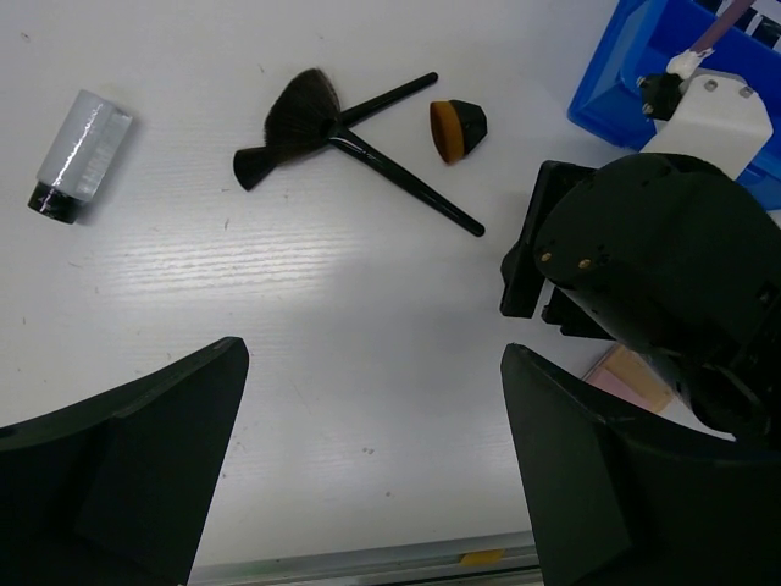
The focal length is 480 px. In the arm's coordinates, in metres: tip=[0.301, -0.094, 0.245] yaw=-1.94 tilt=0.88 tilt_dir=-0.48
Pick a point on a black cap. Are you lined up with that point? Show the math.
Black cap: at (50, 202)
Where the gripper would land if lowered straight down: (347, 317)
Gap right in the image ≈ -0.204 m
Gap up in the image ≈ 0.081 m
Image right, in the arm's axes = (cos(yaw), sin(yaw)) = (cos(-1.94), sin(-1.94)) = (-0.361, -0.933)
Image up, in the arm's axes = (-sin(yaw), cos(yaw)) = (0.933, -0.361)
Move = gap right × image right + gap up × image up = -0.204 × (-0.361, -0.933) + 0.081 × (0.933, -0.361) = (0.149, 0.161) m
Target = tip + move = (0.301, -0.094) + (0.149, 0.161) = (0.450, 0.067) m
Length of the move = √(0.149² + 0.161²) = 0.219 m
Lined up (within 0.02 m)? 0.219 ≥ 0.02, so no
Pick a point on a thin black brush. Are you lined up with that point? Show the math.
Thin black brush: at (253, 164)
Where the gripper would land if lowered straight down: (347, 317)
Gap right in the image ≈ -0.071 m
Gap up in the image ≈ 0.115 m
Image right, in the arm's axes = (cos(yaw), sin(yaw)) = (cos(-1.94), sin(-1.94)) = (-0.361, -0.933)
Image up, in the arm's axes = (-sin(yaw), cos(yaw)) = (0.933, -0.361)
Move = gap right × image right + gap up × image up = -0.071 × (-0.361, -0.933) + 0.115 × (0.933, -0.361) = (0.133, 0.025) m
Target = tip + move = (0.301, -0.094) + (0.133, 0.025) = (0.434, -0.069) m
Length of the move = √(0.133² + 0.025²) = 0.135 m
Lined up (within 0.02 m)? 0.135 ≥ 0.02, so no
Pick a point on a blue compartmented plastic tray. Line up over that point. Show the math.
Blue compartmented plastic tray: at (649, 31)
Where the gripper would land if lowered straight down: (347, 317)
Gap right in the image ≈ 0.193 m
Gap up in the image ≈ 0.192 m
Image right, in the arm's axes = (cos(yaw), sin(yaw)) = (cos(-1.94), sin(-1.94)) = (-0.361, -0.933)
Image up, in the arm's axes = (-sin(yaw), cos(yaw)) = (0.933, -0.361)
Move = gap right × image right + gap up × image up = 0.193 × (-0.361, -0.933) + 0.192 × (0.933, -0.361) = (0.109, -0.249) m
Target = tip + move = (0.301, -0.094) + (0.109, -0.249) = (0.410, -0.343) m
Length of the move = √(0.109² + (-0.249)²) = 0.272 m
Lined up already (within 0.02 m)? 0.272 ≥ 0.02, so no
